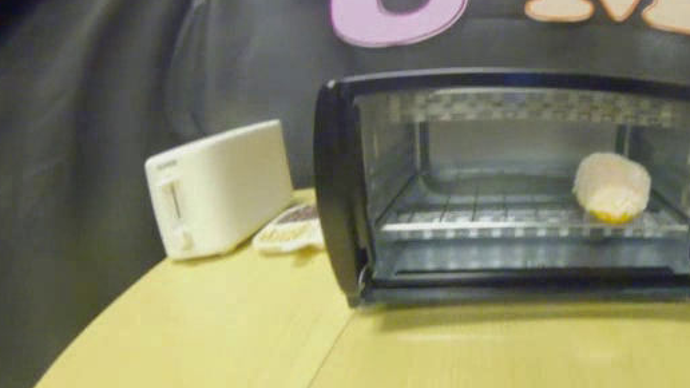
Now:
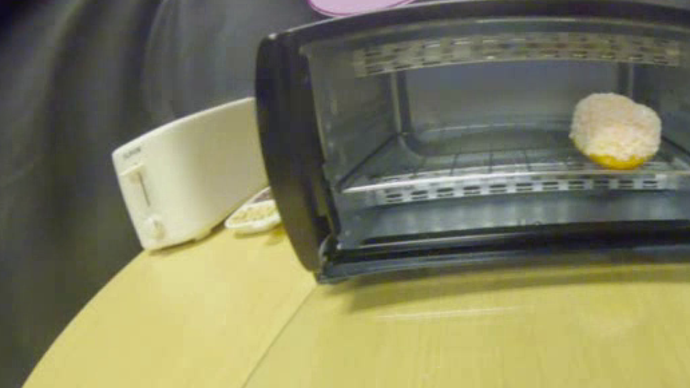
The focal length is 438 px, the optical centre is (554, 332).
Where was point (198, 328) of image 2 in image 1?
[233, 336]
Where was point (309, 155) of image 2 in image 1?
[356, 196]
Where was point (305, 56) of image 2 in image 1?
[357, 107]
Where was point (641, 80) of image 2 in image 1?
[636, 140]
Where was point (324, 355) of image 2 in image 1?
[358, 366]
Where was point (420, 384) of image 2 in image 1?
out of view
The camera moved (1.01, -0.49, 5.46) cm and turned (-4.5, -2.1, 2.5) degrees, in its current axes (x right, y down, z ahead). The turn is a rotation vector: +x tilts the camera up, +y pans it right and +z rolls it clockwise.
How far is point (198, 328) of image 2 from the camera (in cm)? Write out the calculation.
Same point in image 1: (233, 336)
Lens distortion: too large to triangulate
Depth by eye ≈ 24.4 cm
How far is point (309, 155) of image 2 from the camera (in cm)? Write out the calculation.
Same point in image 1: (356, 196)
Lens distortion: too large to triangulate
Depth by eye ≈ 20.2 cm
